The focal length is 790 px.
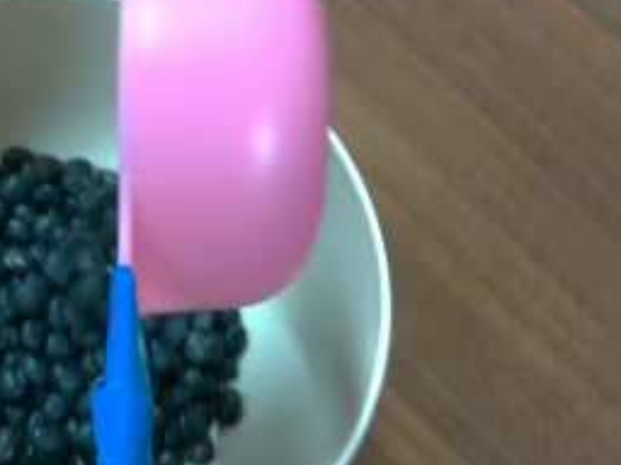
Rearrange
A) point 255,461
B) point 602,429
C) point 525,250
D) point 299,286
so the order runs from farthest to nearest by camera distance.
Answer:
point 525,250 > point 602,429 > point 299,286 > point 255,461

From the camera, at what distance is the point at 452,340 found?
33.4cm

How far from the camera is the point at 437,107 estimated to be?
38.4 cm

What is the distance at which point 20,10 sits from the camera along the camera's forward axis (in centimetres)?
21.8

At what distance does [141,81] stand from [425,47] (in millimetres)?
291

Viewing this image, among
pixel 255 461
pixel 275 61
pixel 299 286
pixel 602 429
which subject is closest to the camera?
pixel 275 61

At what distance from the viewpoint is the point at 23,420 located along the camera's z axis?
0.213m

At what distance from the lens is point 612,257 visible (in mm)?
379

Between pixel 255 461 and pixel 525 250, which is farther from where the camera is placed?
pixel 525 250

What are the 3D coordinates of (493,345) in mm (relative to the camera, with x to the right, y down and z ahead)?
(72, 46, 340)

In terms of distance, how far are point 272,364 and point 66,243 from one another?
7.4 centimetres

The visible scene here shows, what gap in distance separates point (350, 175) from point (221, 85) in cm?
9.9

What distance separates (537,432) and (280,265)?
22.3 cm

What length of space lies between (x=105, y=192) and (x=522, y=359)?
188mm

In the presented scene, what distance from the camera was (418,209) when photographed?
0.357m

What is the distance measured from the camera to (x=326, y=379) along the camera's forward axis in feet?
0.723

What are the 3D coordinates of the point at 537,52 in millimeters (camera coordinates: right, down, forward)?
(106, -86, 419)

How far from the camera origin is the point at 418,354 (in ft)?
1.071

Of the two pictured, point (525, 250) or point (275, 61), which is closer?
point (275, 61)

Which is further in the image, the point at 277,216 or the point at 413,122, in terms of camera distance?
the point at 413,122

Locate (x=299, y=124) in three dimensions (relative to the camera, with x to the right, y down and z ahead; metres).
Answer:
(-0.002, -0.017, 0.132)

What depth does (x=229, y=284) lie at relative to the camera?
0.461 ft

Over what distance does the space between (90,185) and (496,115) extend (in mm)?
216
